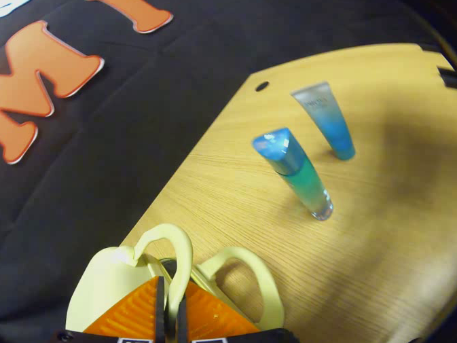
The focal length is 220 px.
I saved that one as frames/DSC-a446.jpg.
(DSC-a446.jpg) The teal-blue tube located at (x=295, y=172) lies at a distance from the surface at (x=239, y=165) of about 28.1 centimetres.
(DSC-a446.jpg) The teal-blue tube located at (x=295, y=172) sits 19.9 centimetres from the camera.
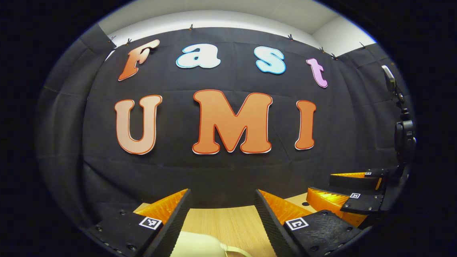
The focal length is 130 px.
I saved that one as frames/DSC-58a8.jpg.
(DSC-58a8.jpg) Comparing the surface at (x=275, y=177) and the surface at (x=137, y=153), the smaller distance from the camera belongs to the surface at (x=137, y=153).
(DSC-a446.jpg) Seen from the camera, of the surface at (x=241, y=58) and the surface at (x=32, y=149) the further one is the surface at (x=241, y=58).
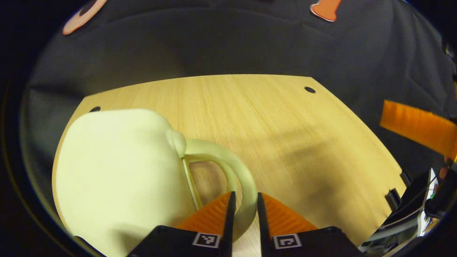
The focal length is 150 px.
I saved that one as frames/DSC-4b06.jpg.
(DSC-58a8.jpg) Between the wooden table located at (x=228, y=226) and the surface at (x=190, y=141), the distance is 44.4 centimetres.
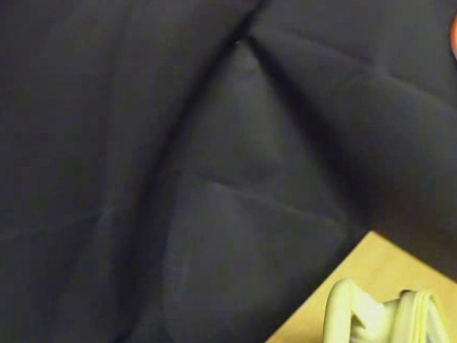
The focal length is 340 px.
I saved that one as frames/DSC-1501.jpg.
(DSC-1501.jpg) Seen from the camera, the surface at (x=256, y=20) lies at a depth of 60.4 centimetres.
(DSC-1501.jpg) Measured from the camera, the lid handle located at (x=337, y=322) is 13.1 centimetres away.
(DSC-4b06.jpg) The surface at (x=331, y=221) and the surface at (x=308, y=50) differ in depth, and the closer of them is the surface at (x=331, y=221).
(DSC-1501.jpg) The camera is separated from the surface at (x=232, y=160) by 72.9 centimetres.
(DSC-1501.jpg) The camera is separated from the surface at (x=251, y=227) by 77.5 centimetres.
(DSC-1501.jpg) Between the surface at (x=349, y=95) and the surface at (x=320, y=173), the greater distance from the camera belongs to the surface at (x=320, y=173).
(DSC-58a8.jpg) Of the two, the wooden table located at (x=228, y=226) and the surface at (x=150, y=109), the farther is the surface at (x=150, y=109).
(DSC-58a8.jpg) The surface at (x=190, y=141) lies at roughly 51.3 centimetres from the camera.
